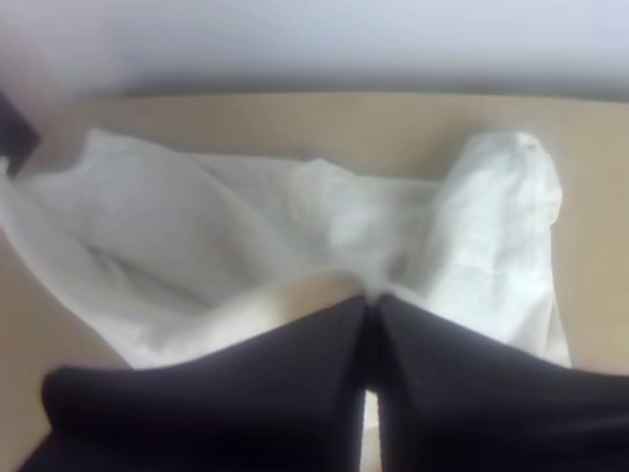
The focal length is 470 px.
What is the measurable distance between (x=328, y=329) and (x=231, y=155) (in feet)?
1.293

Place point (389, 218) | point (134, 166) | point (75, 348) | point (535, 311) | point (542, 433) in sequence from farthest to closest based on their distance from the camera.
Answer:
point (134, 166) > point (75, 348) > point (389, 218) > point (535, 311) > point (542, 433)

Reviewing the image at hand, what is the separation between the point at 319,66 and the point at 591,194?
41.3 cm

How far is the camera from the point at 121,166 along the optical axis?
50.6 centimetres

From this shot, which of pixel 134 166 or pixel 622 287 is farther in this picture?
pixel 134 166

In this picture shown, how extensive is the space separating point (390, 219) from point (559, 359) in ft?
0.508

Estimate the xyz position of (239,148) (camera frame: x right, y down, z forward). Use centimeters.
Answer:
(-7.7, -8.7, 46.8)

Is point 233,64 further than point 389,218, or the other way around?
point 233,64

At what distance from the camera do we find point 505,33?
16.90 inches

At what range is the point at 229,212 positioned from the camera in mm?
383

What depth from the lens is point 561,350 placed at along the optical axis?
0.233m

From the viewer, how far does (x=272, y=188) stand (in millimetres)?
379

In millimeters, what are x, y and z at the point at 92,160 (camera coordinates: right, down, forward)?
(-280, -86, 537)

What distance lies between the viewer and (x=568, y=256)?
270mm

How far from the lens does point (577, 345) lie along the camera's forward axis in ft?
0.779

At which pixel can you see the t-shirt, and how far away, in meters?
(223, 225), 0.380 meters

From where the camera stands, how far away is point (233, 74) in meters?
0.686

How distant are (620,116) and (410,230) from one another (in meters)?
0.195
